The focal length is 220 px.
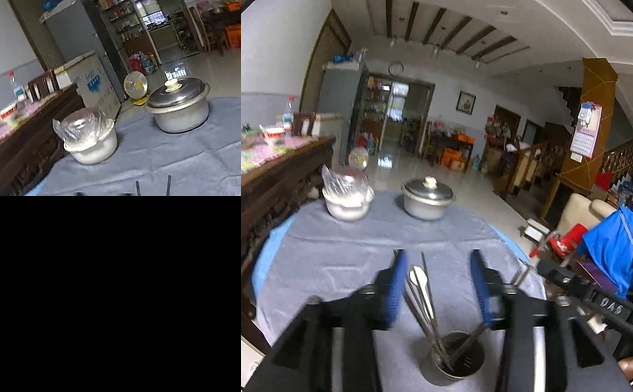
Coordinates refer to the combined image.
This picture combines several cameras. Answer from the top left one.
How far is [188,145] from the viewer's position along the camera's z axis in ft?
1.86

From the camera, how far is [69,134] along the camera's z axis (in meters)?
0.65

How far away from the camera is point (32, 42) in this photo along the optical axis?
2697mm

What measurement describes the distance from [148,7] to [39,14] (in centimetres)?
255.8

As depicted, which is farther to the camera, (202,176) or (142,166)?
(142,166)

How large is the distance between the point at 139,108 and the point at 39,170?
208.0 centimetres

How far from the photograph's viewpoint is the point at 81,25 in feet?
9.92

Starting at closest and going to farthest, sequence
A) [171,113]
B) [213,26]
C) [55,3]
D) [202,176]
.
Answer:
[202,176] → [171,113] → [55,3] → [213,26]

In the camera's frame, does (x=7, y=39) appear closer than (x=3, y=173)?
No

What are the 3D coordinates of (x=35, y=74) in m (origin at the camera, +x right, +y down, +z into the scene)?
(-1.044, -0.329, 2.550)

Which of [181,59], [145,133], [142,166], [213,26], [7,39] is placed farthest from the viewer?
[181,59]

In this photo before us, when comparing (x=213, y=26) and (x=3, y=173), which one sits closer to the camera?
(x=3, y=173)

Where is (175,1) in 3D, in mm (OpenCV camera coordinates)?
(1248, -2234, 4488)

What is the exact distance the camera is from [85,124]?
64.3cm

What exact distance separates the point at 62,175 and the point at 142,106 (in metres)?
2.15

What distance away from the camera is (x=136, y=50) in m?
4.84

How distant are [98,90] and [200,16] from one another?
3010mm

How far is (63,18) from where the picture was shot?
303.6 centimetres

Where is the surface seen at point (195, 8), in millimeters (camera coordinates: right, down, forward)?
(1610, -1980, 4204)

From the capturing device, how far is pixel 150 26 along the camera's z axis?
15.956ft

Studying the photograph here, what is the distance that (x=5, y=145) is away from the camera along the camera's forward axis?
624mm

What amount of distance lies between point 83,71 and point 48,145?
60.48 inches

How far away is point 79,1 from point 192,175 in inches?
118.64
